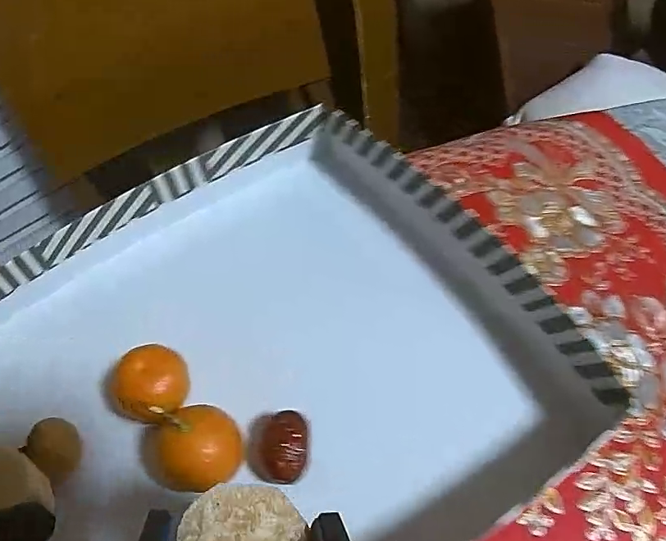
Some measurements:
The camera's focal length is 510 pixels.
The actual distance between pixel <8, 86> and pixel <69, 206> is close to 235 millimetres.
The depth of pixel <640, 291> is 241 millimetres.
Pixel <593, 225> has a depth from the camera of 271 millimetres.
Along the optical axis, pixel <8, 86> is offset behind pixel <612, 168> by 153 millimetres.
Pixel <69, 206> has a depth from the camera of 657 millimetres.
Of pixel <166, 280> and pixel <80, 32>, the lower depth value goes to pixel <166, 280>.
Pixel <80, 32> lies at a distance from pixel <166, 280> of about 399 millimetres.
